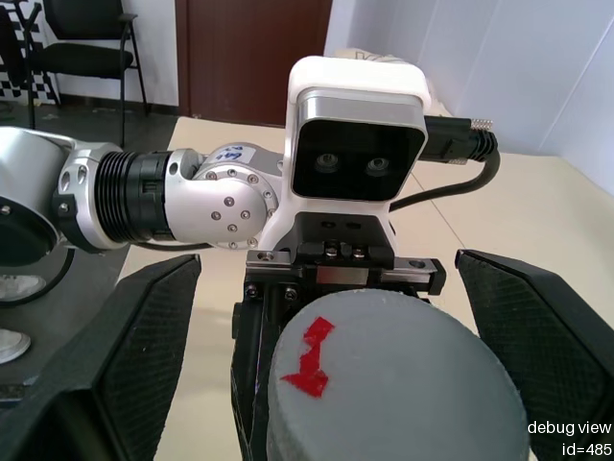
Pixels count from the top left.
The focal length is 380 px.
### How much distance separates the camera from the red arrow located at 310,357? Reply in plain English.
The photo places the red arrow located at 310,357 at a depth of 71 mm.

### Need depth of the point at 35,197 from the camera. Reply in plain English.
In camera coordinates, the point at 35,197 has a depth of 207 mm.

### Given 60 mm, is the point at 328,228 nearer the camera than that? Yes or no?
No.

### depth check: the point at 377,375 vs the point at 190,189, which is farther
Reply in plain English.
Between the point at 377,375 and the point at 190,189, the greater distance from the camera belongs to the point at 190,189.

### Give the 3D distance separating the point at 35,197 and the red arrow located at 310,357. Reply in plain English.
Between the point at 35,197 and the red arrow located at 310,357, the distance is 205 mm.

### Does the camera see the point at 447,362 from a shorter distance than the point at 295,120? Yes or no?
Yes.

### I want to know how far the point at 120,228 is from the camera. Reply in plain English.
Along the camera's viewing axis, the point at 120,228 is 220 mm out.

